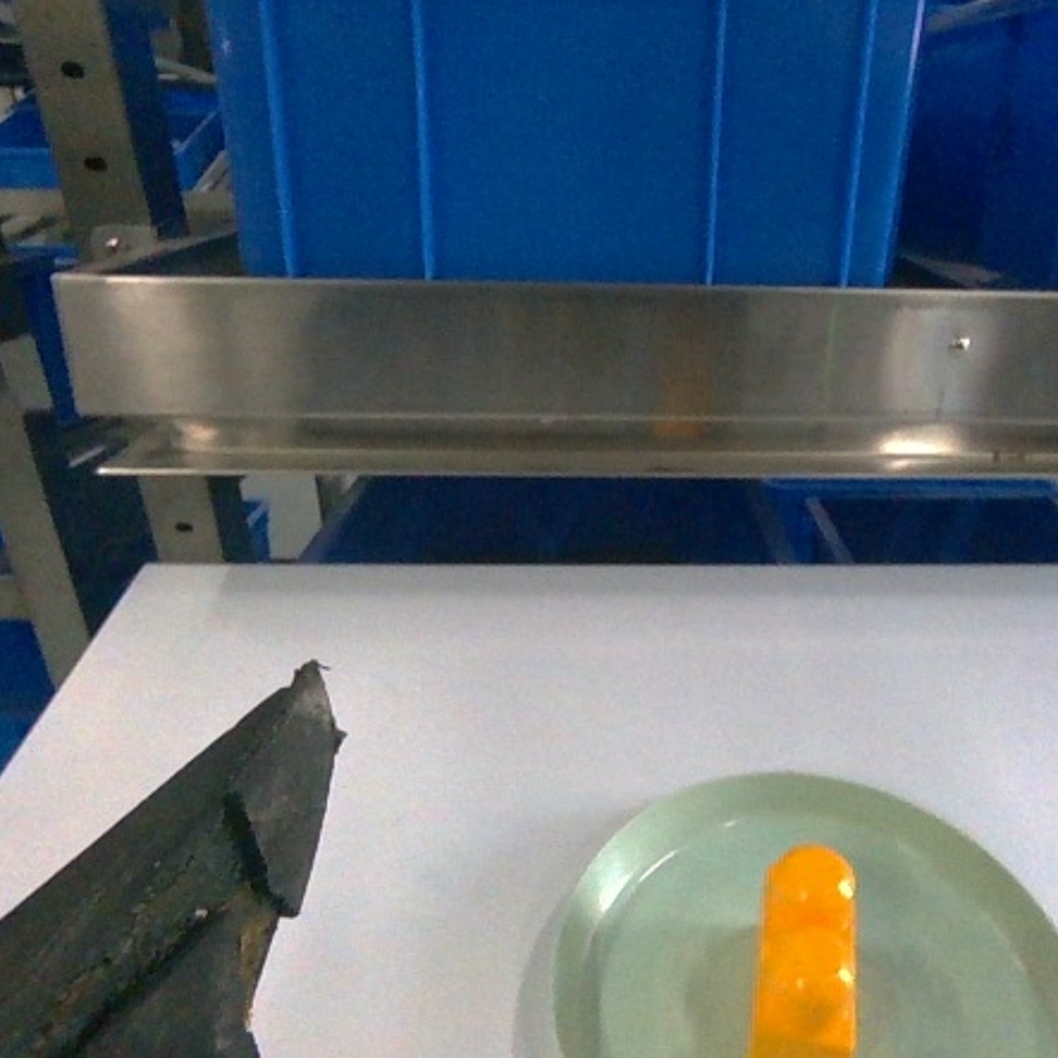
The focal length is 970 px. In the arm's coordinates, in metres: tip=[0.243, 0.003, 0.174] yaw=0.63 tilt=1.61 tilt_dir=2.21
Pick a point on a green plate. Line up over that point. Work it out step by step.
Green plate: pixel (641, 963)
Going straight down, the gripper lands: below the picture
Error right in the picture ≈ -0.004 m
Error up in the picture ≈ 0.150 m
Picture right, in the arm's axes = (cos(yaw), sin(yaw)) = (cos(0.63), sin(0.63)) = (0.808, 0.589)
Picture up, in the arm's axes = (-sin(yaw), cos(yaw)) = (-0.589, 0.808)
Move = error right × picture right + error up × picture up = -0.004 × (0.808, 0.589) + 0.150 × (-0.589, 0.808) = (-0.092, 0.119) m
New position = tip + move = (0.243, 0.003) + (-0.092, 0.119) = (0.151, 0.122) m
Length of the move = √((-0.092)² + 0.119²) = 0.150 m
Lined up before the move (within 0.02 m)? 0.150 ≥ 0.02, so no
